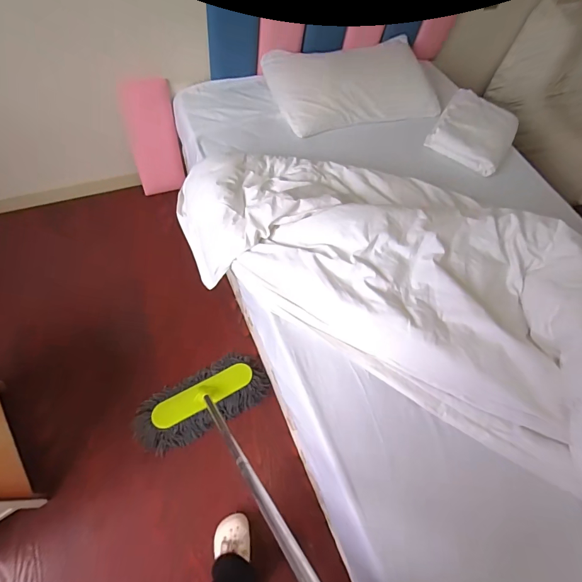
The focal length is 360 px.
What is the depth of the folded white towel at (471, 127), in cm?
147.2
